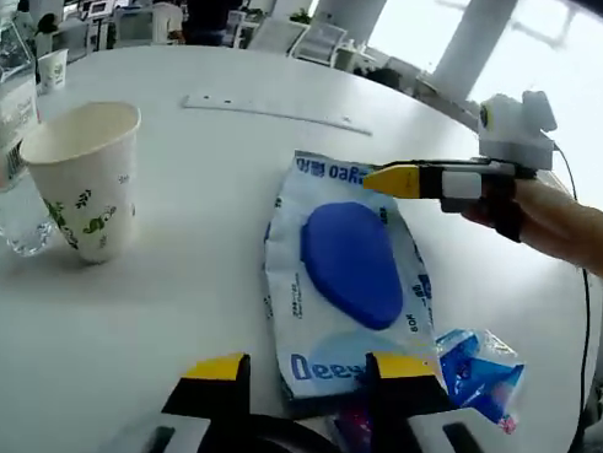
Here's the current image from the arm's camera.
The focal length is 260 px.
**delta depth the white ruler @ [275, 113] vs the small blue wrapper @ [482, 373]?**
Around 22.2 cm deeper.

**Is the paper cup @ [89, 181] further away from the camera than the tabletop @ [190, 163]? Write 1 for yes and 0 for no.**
0

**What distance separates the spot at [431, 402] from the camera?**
Somewhere near 6.4 cm.

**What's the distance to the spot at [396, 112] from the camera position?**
Its depth is about 60.3 cm.

